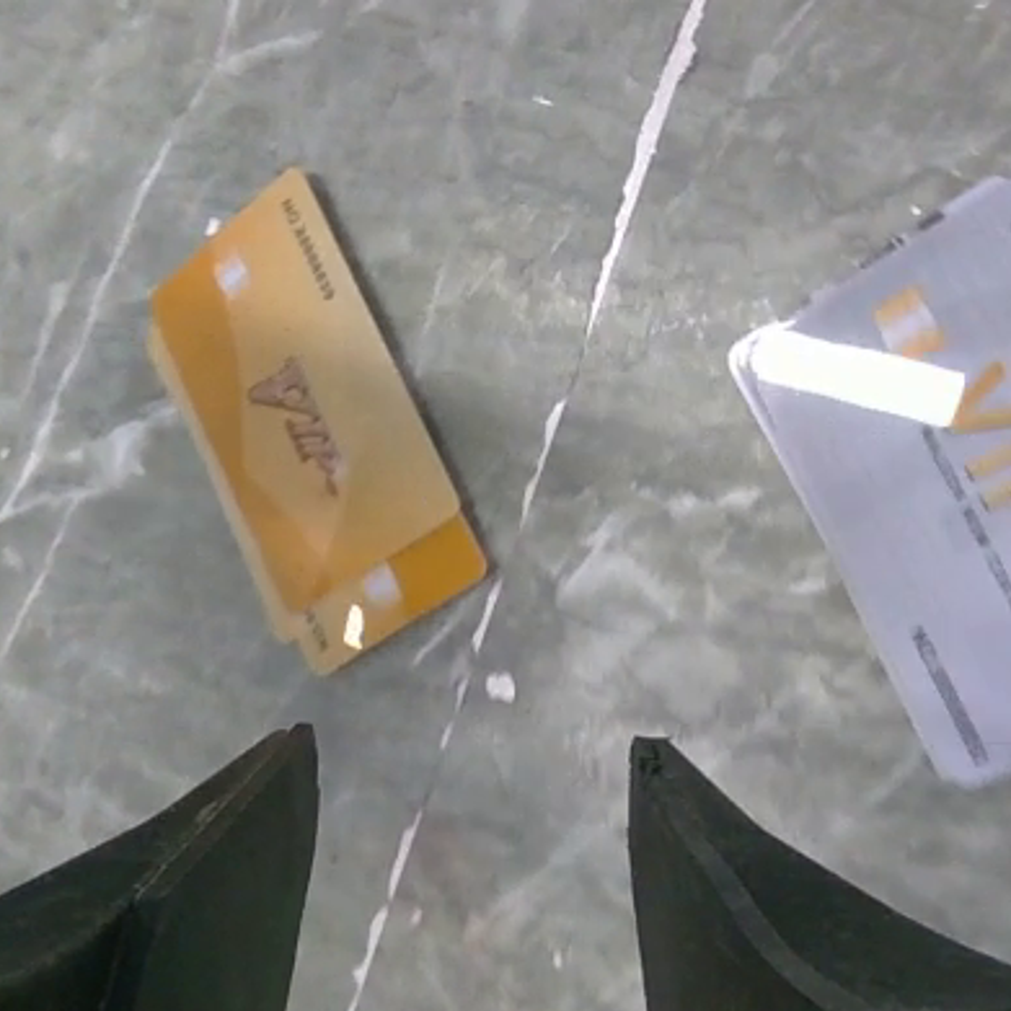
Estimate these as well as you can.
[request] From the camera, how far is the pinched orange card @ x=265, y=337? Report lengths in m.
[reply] 0.253 m
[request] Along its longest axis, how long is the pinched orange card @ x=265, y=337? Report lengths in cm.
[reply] 9.9 cm
